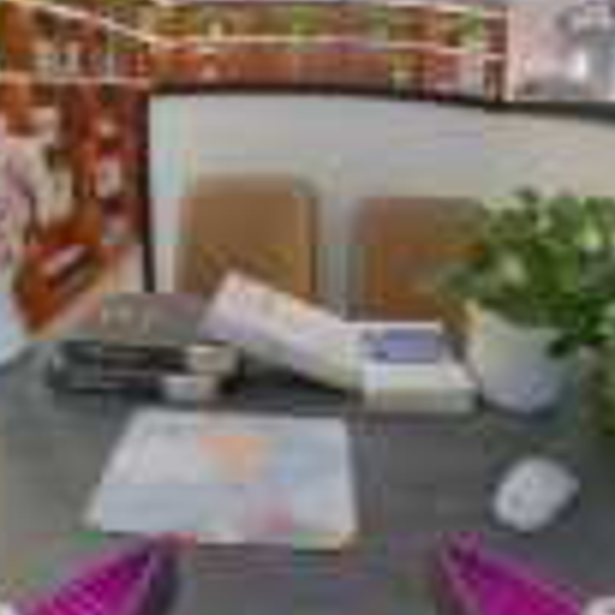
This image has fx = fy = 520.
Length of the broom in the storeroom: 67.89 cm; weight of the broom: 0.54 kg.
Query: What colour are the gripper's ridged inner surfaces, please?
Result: Magenta
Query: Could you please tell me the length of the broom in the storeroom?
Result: The broom in the storeroom is 67.89 cm long.
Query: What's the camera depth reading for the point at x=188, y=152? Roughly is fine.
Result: Somewhere near 1590 mm.
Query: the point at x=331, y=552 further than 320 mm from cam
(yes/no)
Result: yes
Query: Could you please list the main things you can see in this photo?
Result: I can see a desk with books, a mouse pad, a computer mouse and a potted plant, with two chairs and bookshelves behind it.
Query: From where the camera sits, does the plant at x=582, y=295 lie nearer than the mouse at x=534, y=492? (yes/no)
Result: no
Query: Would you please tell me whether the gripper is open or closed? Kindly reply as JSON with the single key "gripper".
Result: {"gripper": "open"}
